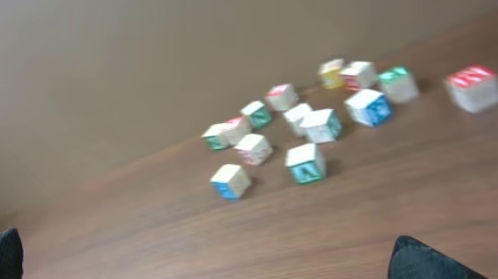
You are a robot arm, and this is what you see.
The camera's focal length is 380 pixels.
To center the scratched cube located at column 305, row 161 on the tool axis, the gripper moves 103 millimeters right and 142 millimeters down.
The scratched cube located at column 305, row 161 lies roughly 326 millimeters from the fingertips.
